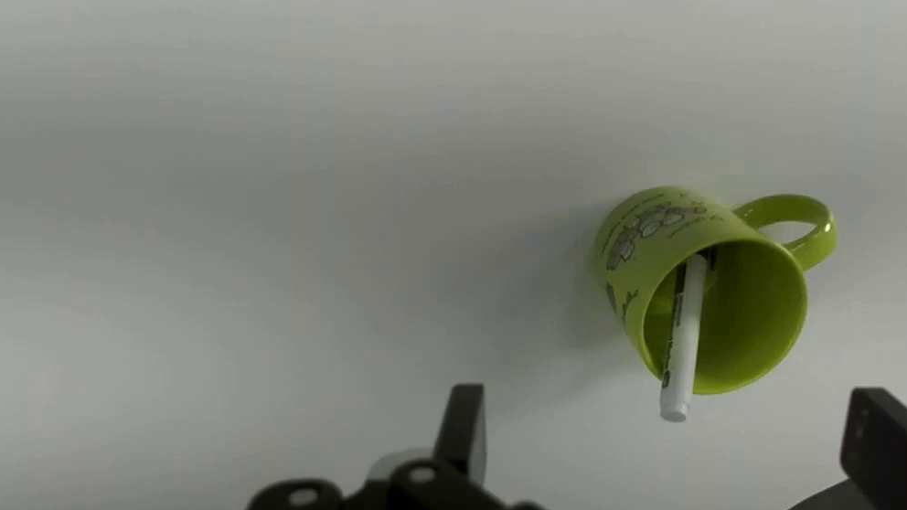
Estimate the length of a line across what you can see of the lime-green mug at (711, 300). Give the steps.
Actual size ≈ 9.6 cm
Opposite edges: (705, 393), (718, 203)
Size in pixels = √((718 − 705)² + (393 − 203)²) = 190 px
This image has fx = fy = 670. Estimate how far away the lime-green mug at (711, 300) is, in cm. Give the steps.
Distance = focal length × actual size ÷ size in pixels = 670 × 9.6 ÷ 190 = 33.9 cm
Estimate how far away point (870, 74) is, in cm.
37.5
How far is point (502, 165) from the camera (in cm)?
36.3
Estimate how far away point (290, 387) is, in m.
0.401
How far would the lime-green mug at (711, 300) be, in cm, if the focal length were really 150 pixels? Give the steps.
Distance = focal length × actual size ÷ size in pixels = 150 × 9.6 ÷ 190 = 7.6 cm
